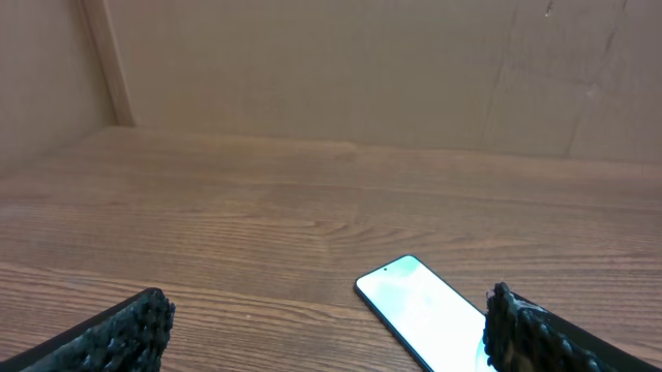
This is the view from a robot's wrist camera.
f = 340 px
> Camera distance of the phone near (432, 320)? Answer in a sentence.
The range from the camera to the phone near (432, 320) is 28 centimeters.
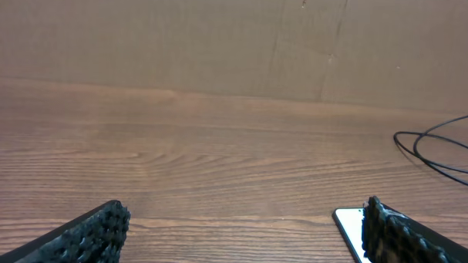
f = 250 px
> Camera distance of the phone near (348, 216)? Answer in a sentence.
The range from the camera to the phone near (348, 216) is 32 centimeters.
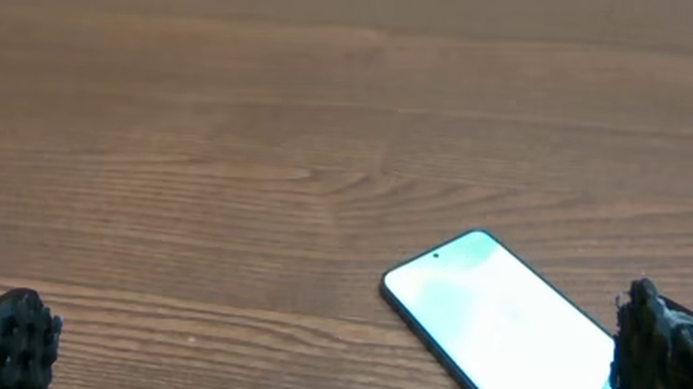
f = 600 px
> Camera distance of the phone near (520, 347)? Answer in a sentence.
The range from the camera to the phone near (520, 347) is 28 centimeters.
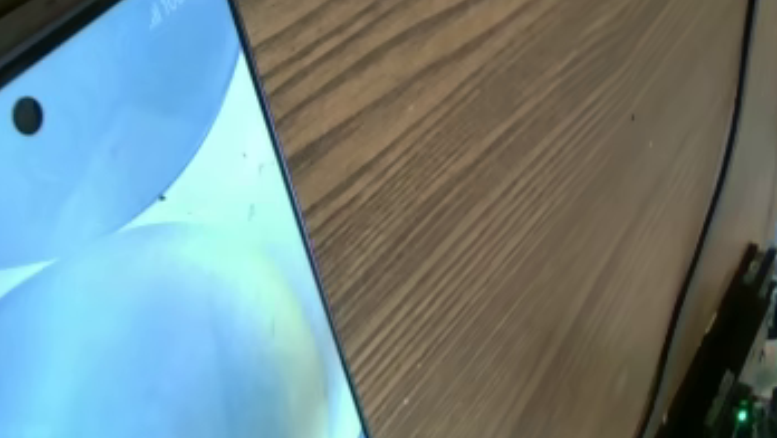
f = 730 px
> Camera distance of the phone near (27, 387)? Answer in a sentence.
The range from the camera to the phone near (27, 387) is 8 centimeters.
